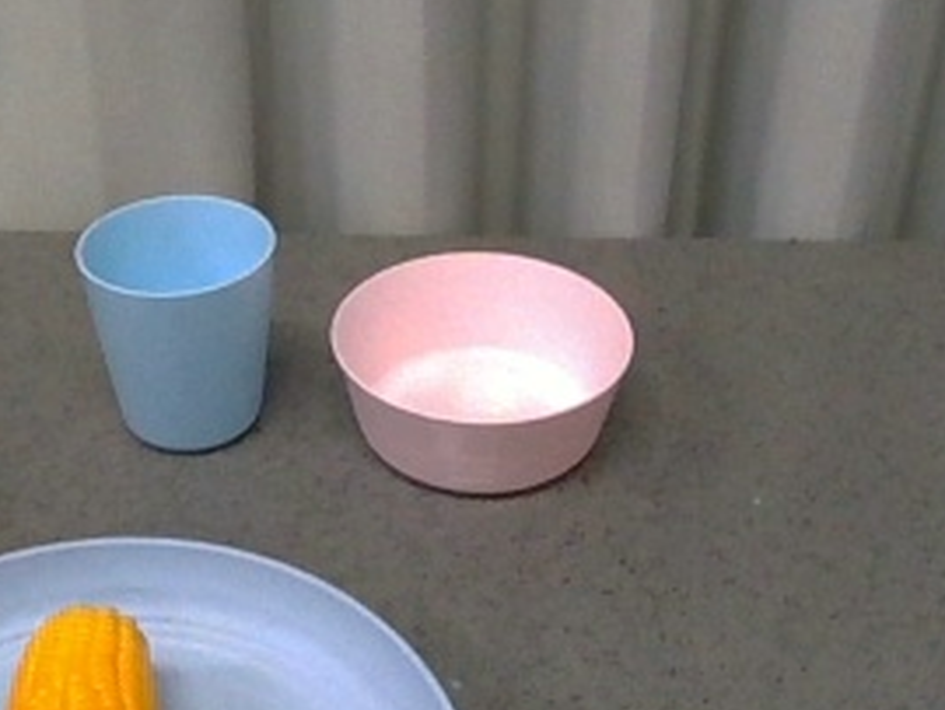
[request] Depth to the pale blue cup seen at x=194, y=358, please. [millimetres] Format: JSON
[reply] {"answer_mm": 533}
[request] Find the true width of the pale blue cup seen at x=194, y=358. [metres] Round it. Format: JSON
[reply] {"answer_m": 0.07}
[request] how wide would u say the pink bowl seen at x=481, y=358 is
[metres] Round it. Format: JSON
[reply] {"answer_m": 0.11}
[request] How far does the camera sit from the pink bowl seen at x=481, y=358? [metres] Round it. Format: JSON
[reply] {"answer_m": 0.61}
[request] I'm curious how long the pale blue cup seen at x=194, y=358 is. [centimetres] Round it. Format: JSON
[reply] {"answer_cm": 11}
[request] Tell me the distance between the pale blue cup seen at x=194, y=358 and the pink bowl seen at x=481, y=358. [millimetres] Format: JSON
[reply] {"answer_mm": 141}
